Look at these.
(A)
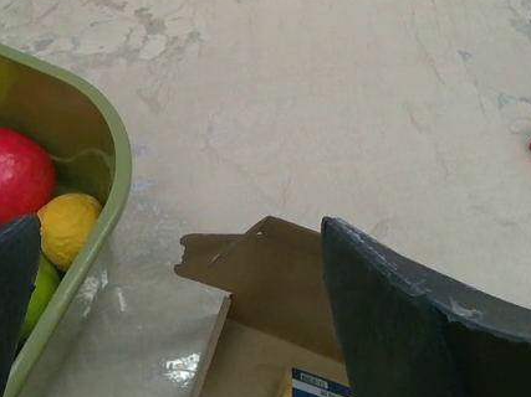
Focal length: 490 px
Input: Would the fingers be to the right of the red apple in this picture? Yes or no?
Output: Yes.
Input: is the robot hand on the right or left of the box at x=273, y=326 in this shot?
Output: left
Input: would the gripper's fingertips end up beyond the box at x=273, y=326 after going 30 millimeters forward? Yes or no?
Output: No.
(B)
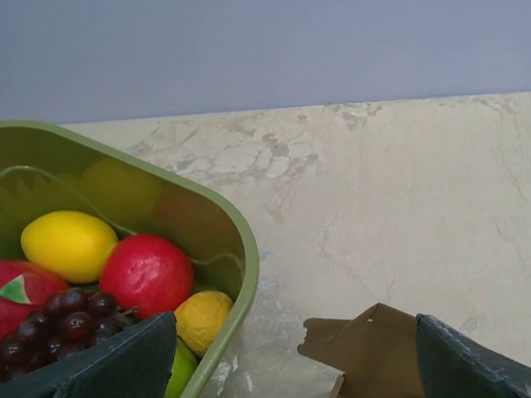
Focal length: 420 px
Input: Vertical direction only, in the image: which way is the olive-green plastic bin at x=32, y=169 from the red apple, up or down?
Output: up
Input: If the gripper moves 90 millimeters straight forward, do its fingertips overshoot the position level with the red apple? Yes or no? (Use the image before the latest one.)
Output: No.
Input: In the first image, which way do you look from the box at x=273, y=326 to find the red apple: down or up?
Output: up
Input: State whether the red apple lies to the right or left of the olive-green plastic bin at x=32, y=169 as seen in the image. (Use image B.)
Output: right
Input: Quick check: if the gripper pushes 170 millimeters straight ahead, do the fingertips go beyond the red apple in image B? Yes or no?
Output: Yes.
